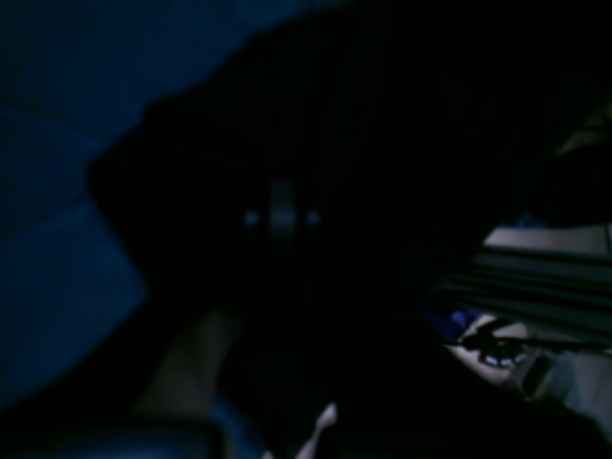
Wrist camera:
Quick one: depth of the spot at column 134, row 55? 6.1 inches.
The spot at column 564, row 285 is how far from the camera? 12.8 inches.
How far is the spot at column 68, row 155 from me, looking through this camera? 5.7 inches.
Estimate how far from the lens the spot at column 13, row 169 is. 5.3 inches.
